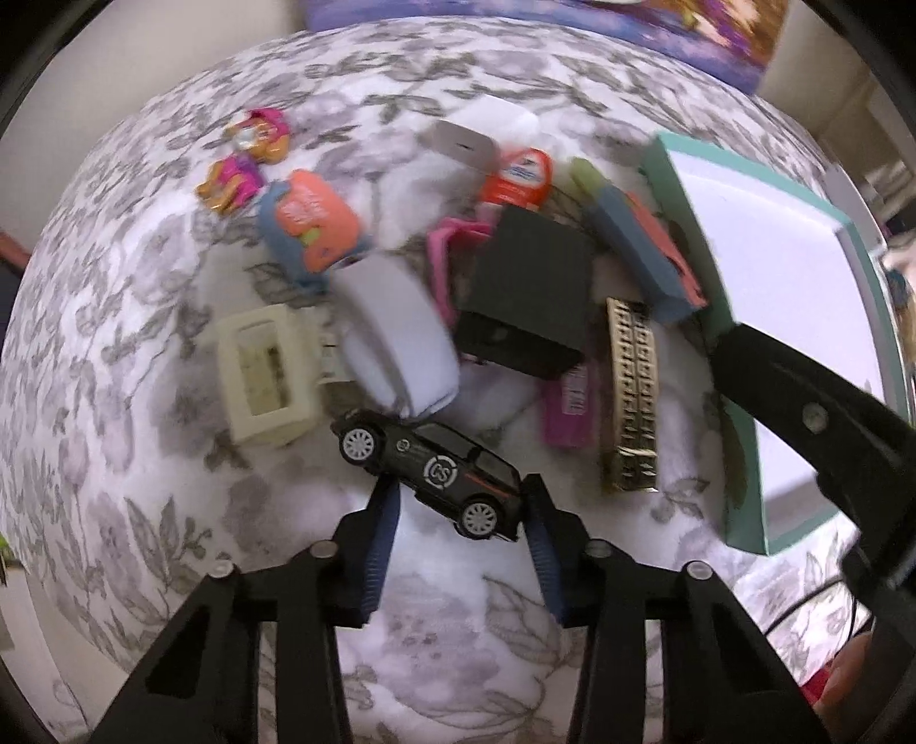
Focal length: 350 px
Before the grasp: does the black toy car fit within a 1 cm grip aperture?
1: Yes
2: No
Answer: 2
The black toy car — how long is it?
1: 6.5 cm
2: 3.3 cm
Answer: 1
